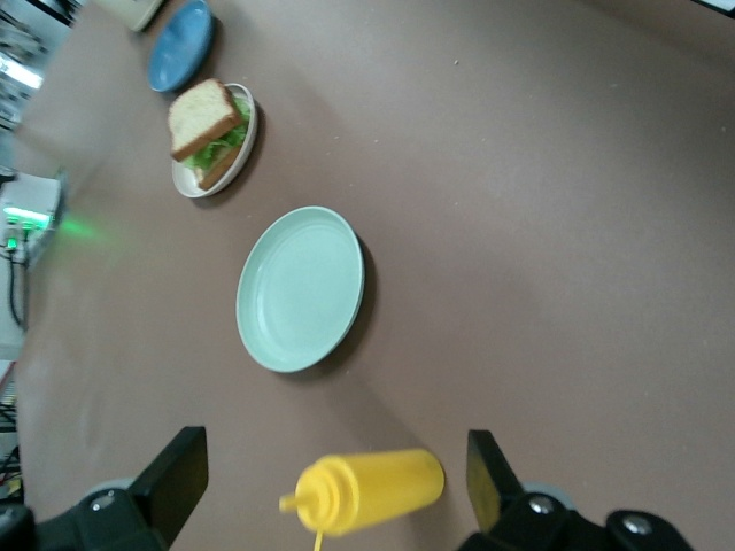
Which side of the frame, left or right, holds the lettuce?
left
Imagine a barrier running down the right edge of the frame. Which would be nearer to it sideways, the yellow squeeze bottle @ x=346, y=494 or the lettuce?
the yellow squeeze bottle
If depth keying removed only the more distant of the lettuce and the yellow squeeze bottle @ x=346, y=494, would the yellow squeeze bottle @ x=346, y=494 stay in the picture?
yes
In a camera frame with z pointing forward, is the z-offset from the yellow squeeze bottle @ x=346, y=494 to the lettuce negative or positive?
positive
